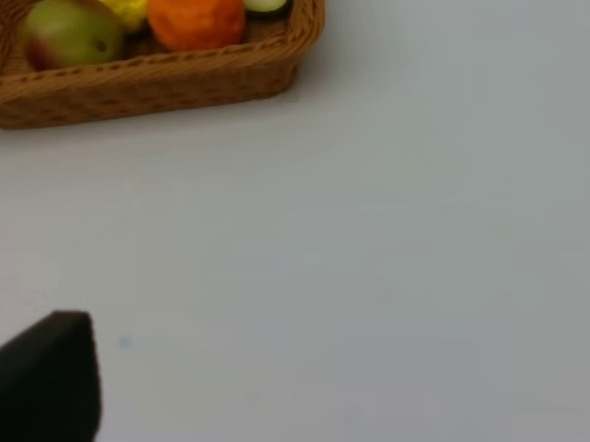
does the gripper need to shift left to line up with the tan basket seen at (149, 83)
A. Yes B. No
A. Yes
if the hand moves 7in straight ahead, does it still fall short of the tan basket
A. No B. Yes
B. Yes
